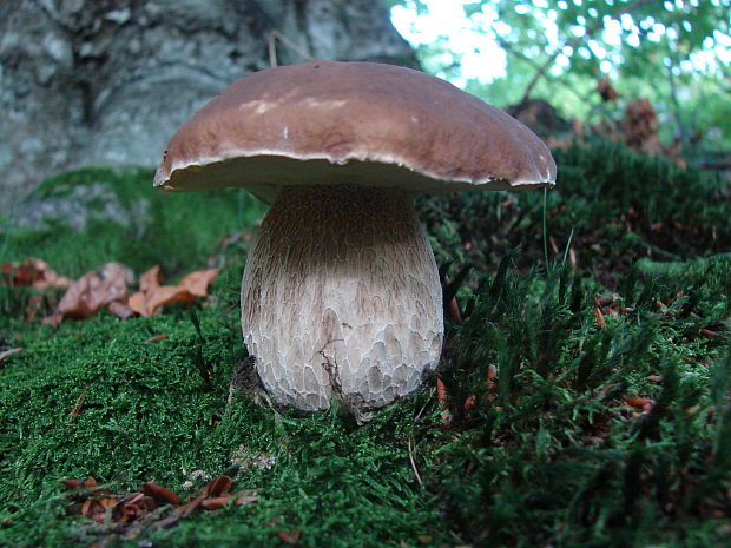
how wide would u say the mushroom located at (346,213) is
I need it in inches. Digits only.
5.7
Give the 3D distance separating the fallen leaf located at (169,292) and the small stick located at (414,462). I need it in inches. Digits only.
8.6
which is nearer, the mushroom located at (346,213) or the fallen leaf located at (169,292)
mushroom
